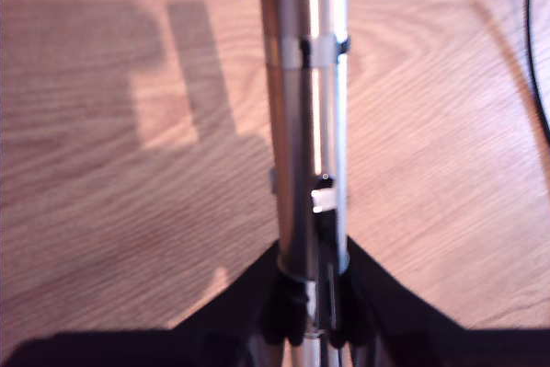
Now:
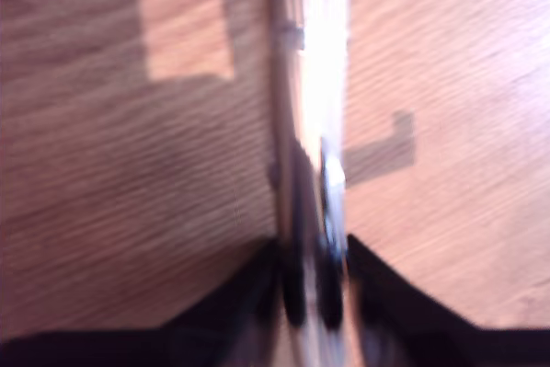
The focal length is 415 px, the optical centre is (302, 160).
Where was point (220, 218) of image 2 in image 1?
[191, 275]
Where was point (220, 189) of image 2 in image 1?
[189, 254]
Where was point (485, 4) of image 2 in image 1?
[378, 102]
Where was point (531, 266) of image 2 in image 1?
[472, 305]
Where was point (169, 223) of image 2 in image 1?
[153, 281]
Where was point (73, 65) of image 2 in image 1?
[86, 177]
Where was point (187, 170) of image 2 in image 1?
[164, 241]
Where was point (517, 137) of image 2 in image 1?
[429, 195]
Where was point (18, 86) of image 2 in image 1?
[51, 194]
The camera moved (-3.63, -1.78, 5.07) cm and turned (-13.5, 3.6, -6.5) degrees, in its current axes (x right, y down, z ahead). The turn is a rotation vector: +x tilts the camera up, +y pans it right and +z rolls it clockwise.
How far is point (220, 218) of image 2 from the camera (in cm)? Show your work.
Match in image 1: (191, 275)
Lens distortion: small
With the camera's turn undone = (191, 275) rotated by (13.5, -3.6, 6.5) degrees = (160, 161)
Disparity in x = 160 - 220 = -60 px
Pixels from centre = 160 - 302 = -142 px
Depth = (focal length * move right - pixels from centre * move ahead) / disparity = (415 * (-3.63) - (-142) * 5.07) / (-60) = (-1506.45 - (-719.94)) / (-60) = -786.51 / (-60) = 13.1 cm
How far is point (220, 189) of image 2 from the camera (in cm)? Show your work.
Match in image 1: (189, 254)
Lens distortion: small
With the camera's turn undone = (189, 254) rotated by (13.5, -3.6, 6.5) degrees = (159, 141)
Disparity in x = 159 - 220 = -61 px
Pixels from centre = 159 - 302 = -143 px
Depth = (focal length * move right - pixels from centre * move ahead) / disparity = (415 * (-3.63) - (-143) * 5.07) / (-61) = (-1506.45 - (-725.01)) / (-61) = -781.44 / (-61) = 12.8 cm
